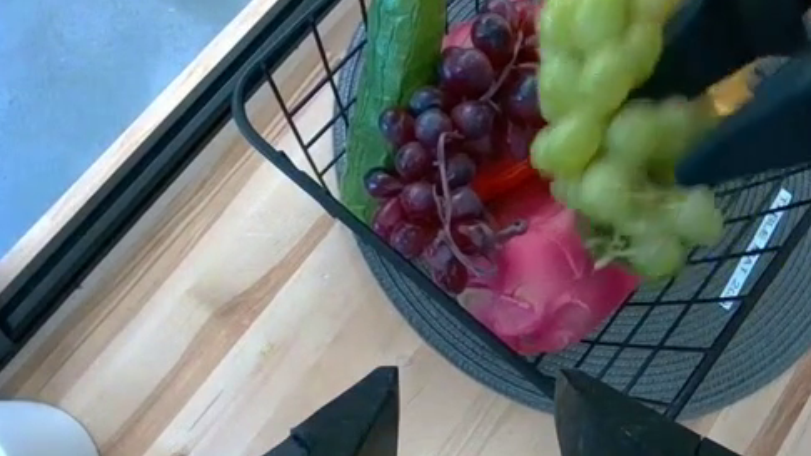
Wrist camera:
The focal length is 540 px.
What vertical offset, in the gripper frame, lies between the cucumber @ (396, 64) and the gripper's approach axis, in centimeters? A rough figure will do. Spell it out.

Seven centimetres up.

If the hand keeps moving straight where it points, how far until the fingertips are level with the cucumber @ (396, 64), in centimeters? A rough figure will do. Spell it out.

Seventeen centimetres.

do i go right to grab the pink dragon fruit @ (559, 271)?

Yes.

